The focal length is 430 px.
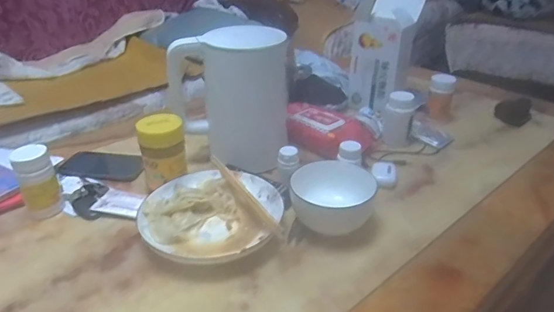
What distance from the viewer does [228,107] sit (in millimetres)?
782

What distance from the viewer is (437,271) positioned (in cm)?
57.2

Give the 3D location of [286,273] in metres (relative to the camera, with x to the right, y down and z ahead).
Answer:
(0.013, 0.155, 0.567)

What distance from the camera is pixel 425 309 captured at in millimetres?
517

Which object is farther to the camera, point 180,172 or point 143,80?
point 143,80

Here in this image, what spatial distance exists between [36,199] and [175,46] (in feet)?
1.03

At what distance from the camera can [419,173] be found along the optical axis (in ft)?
2.60

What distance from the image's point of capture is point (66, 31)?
1.71 meters

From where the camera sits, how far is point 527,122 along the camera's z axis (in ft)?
3.29

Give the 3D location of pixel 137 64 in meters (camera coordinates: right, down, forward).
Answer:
(-0.553, -0.363, 1.701)

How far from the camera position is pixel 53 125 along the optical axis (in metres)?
1.28

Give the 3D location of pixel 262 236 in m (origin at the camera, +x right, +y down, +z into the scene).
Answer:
(-0.020, 0.114, 0.612)

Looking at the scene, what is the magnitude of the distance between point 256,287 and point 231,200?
0.505ft

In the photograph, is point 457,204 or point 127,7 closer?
point 457,204

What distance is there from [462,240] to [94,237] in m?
0.54

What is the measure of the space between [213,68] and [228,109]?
86 millimetres

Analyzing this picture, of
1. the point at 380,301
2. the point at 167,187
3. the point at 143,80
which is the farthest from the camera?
the point at 143,80

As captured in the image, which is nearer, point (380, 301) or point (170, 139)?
point (380, 301)

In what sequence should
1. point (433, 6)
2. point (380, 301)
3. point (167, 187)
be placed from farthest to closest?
point (433, 6), point (167, 187), point (380, 301)

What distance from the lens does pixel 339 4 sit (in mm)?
2104

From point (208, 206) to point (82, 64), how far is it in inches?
48.21

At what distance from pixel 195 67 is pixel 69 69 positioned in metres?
1.08

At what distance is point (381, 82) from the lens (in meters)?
0.96
